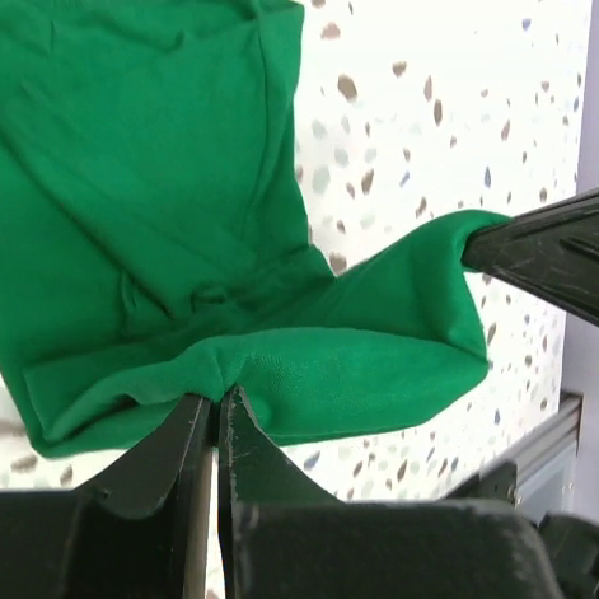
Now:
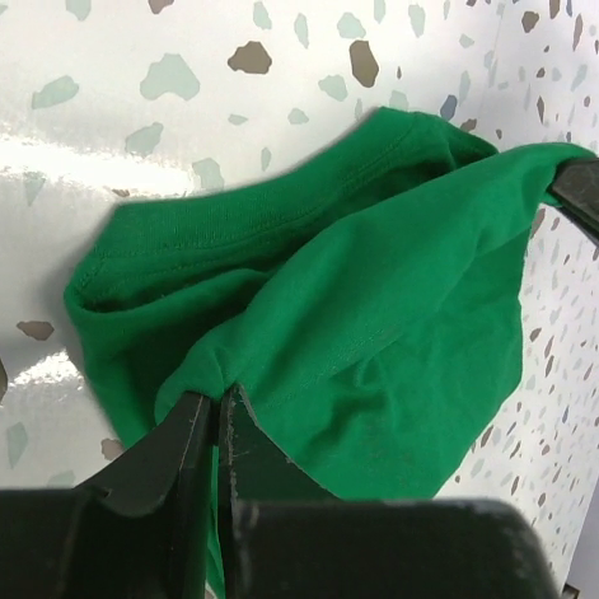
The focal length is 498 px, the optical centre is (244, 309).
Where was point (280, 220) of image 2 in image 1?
out of view
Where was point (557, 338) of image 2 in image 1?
[438, 80]
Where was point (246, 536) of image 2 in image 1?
on the gripper
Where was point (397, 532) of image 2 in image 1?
on the gripper
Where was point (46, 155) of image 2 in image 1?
out of view
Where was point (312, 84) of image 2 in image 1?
out of view
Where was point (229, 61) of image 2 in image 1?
out of view
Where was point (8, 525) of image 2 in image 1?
on the gripper
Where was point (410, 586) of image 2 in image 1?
on the gripper
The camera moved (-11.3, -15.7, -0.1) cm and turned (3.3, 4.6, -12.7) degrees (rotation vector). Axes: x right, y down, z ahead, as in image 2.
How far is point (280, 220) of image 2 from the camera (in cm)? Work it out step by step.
Match in image 1: out of view, so can't triangulate
Estimated depth ≈ 19.7 cm
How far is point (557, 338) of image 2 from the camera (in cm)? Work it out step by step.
Match in image 1: (438, 80)
Lens distortion: small
With the camera's turn undone = (438, 80) rotated by (-3.3, -4.6, 12.7) degrees = (430, 161)
Shift in y = 161 - 338 = -177 px
Pixels from centre = 161 - 309 = -148 px
Depth = (focal length · move down - pixels from centre · move ahead) / shift = (498 · (-15.7) - (-148) · (-0.1)) / (-177) = (-7818.6 - 14.8) / (-177) = -7833.4 / (-177) = 44.3 cm
